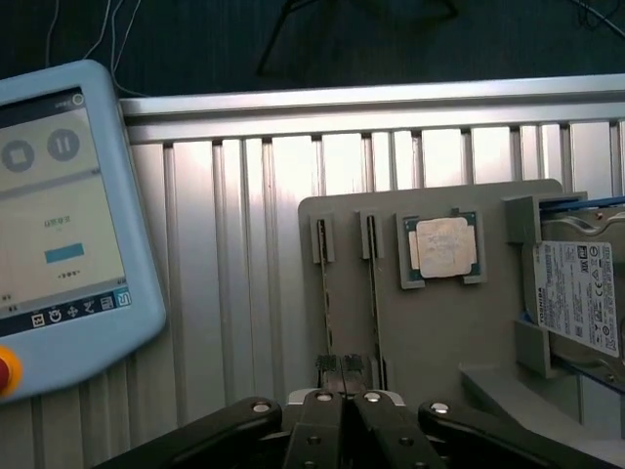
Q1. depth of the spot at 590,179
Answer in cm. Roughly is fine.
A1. 31 cm

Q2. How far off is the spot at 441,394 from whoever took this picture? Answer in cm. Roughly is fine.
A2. 30 cm

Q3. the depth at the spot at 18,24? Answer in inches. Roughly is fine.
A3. 47 in

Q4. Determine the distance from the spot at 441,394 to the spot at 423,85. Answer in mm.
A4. 247 mm

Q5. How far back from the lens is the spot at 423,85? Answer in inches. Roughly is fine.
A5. 12 in

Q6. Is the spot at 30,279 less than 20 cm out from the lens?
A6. no

